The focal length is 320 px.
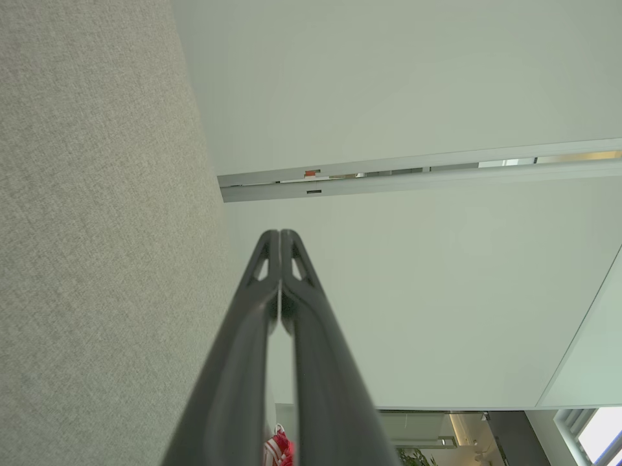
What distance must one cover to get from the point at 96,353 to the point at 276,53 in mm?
597

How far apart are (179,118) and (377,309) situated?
814mm

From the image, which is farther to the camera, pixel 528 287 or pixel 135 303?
pixel 528 287

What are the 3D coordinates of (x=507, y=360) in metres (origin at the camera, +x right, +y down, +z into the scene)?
(0.629, 0.411, 1.090)

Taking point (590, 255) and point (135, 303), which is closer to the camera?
point (135, 303)

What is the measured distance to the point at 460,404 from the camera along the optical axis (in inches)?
47.90

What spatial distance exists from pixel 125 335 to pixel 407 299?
0.849 metres

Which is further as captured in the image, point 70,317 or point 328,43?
point 328,43

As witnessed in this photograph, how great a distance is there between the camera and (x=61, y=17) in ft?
0.531

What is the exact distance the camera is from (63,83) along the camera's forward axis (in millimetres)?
162

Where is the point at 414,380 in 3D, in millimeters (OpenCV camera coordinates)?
(358, 511, 1153)

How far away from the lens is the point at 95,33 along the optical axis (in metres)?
0.190

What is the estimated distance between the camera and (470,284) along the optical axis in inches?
35.93

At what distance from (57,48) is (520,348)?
1.289 meters

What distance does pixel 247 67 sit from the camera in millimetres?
606

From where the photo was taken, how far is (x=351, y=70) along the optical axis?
0.614 metres

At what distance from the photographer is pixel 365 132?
2.234 feet

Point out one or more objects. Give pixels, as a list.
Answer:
- bright window [606,431]
